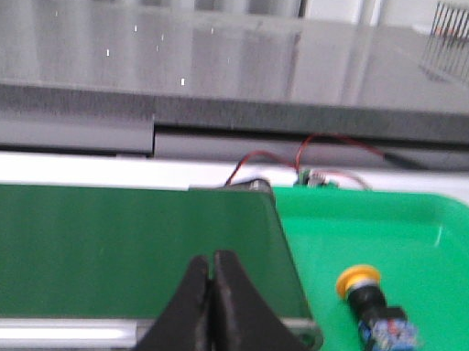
The camera sees the green tray at [436, 253] at a depth of 18 inches.
The lateral correction needed for the green tray at [436, 253] is to the right.
